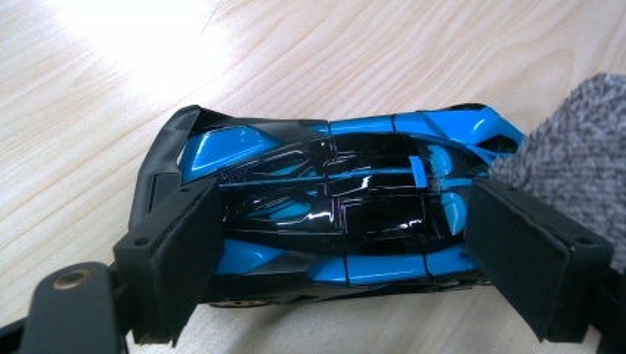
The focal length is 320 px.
The toy car near (x=332, y=214) appears at a camera distance of 8.9 cm.
The scene depth at point (x=309, y=155) is 9.6 cm.
Seen from the camera, point (x=411, y=313) lies at a depth of 11.6 cm.
By my estimate, point (x=604, y=28) is 18.7 cm from the camera.
The distance from the camera to point (x=467, y=68) is 17.3 cm.
